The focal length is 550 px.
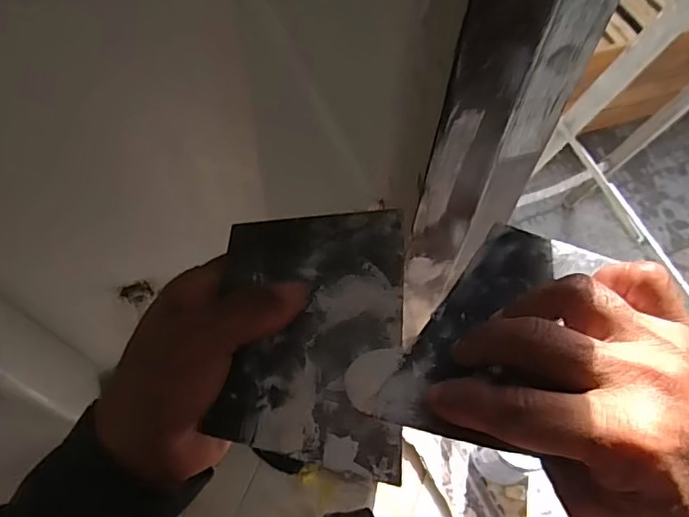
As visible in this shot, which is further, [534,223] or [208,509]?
[534,223]

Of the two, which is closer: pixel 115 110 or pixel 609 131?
pixel 115 110

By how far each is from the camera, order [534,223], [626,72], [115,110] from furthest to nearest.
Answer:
[534,223] → [626,72] → [115,110]

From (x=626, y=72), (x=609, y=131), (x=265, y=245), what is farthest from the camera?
(x=609, y=131)

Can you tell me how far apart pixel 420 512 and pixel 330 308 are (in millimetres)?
1433

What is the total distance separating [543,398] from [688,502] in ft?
0.189

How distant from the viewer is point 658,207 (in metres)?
2.314

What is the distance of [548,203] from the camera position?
2135 mm

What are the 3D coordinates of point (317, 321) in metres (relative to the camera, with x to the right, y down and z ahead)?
(-0.014, 0.033, 0.286)

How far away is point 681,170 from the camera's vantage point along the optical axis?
233.2cm

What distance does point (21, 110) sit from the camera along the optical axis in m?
0.767

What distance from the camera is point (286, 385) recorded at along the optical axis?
0.892 feet

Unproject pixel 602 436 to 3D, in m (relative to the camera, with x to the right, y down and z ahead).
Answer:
(0.091, 0.063, 0.194)

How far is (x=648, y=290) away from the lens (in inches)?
9.05

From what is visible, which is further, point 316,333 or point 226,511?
point 226,511

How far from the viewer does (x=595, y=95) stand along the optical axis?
105.5 cm

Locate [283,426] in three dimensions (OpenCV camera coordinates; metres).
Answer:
(-0.029, 0.081, 0.263)

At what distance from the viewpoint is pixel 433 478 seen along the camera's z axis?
1.571m

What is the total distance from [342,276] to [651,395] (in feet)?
0.515

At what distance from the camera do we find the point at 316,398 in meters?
0.269

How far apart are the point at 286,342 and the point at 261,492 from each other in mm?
1404

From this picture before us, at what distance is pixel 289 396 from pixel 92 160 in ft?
2.399

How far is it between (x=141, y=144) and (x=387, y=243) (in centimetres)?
67.8
